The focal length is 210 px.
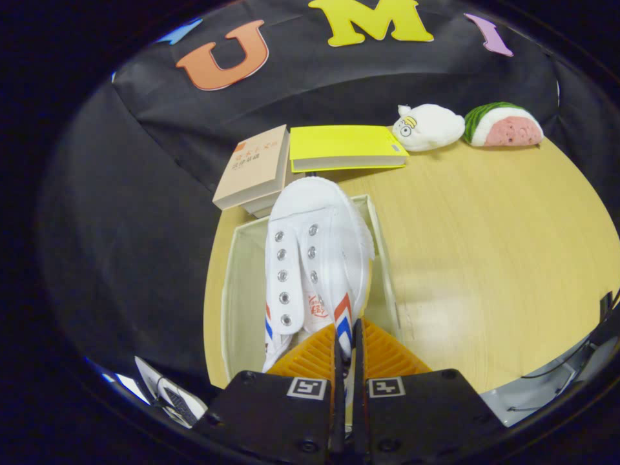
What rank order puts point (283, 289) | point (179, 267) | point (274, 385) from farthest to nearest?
point (179, 267) → point (283, 289) → point (274, 385)

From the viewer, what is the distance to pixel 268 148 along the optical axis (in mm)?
463

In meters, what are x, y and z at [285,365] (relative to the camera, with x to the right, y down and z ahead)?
(-0.017, 0.078, 0.086)

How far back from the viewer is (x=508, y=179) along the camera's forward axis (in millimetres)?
307

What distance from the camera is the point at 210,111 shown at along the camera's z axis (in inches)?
22.44

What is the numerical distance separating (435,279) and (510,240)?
0.183 metres

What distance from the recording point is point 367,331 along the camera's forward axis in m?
0.117

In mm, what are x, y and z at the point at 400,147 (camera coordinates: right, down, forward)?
(208, -239, 428)

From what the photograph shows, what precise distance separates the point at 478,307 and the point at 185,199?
1.052 m

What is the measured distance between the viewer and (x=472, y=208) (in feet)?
1.058

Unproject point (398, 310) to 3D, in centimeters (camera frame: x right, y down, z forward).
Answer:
(13.9, 14.9, 29.6)

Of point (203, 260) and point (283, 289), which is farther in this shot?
point (203, 260)

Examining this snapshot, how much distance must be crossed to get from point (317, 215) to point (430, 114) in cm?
45.8

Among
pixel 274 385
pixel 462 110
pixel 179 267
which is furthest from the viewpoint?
pixel 179 267

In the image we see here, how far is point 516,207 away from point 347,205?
1.374 ft

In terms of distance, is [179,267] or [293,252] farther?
[179,267]

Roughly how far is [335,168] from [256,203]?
0.194m

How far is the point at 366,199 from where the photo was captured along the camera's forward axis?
22.1 centimetres

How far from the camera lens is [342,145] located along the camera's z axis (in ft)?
1.390

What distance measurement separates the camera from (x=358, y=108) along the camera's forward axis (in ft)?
1.859

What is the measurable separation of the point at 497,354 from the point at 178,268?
1029 millimetres

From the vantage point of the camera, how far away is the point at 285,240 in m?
0.160

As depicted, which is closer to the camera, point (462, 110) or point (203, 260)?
point (462, 110)
